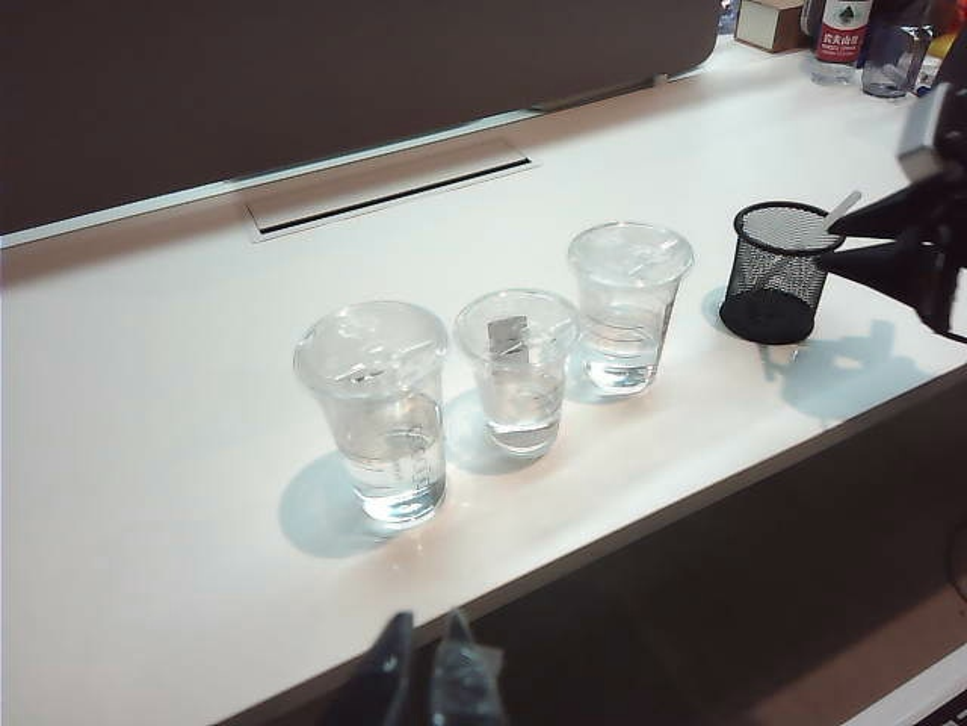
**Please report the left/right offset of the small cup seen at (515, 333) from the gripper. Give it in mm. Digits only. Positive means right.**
20

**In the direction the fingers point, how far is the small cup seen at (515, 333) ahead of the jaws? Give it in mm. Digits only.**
379

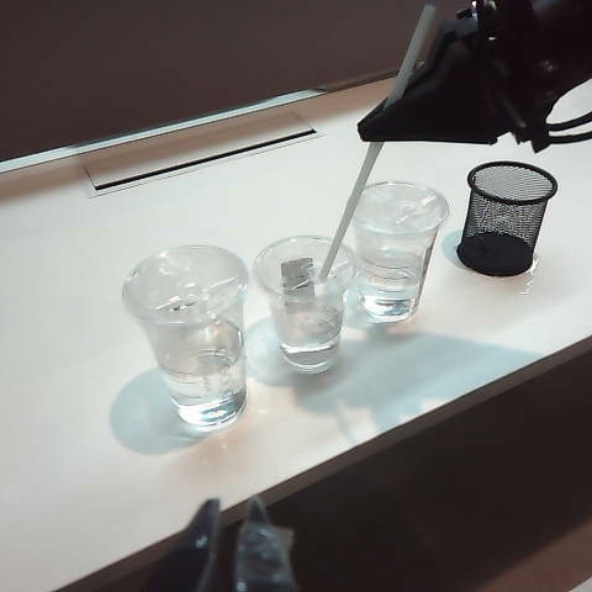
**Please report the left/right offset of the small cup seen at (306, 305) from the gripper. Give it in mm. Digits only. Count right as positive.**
21

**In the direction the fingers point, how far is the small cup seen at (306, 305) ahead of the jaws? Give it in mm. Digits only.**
342

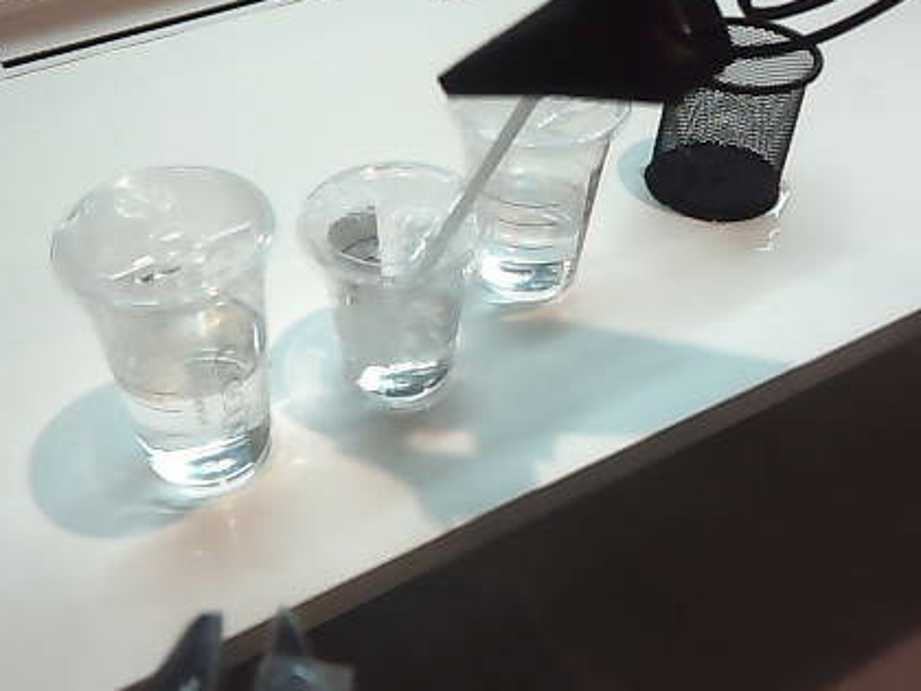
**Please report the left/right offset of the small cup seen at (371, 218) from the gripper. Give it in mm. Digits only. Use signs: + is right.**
20

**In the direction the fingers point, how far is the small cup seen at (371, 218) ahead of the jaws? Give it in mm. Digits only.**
374

